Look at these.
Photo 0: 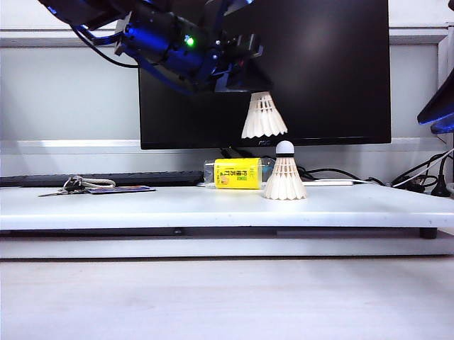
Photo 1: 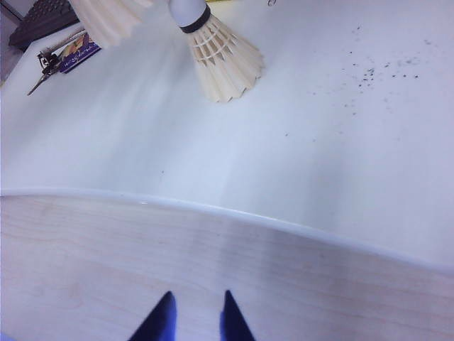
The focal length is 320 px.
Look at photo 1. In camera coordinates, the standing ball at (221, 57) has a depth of 25.3 cm.
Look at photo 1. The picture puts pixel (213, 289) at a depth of 26.5 cm.
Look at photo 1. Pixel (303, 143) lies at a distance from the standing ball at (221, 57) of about 9.6 cm.
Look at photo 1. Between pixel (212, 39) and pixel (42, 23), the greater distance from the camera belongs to pixel (42, 23).
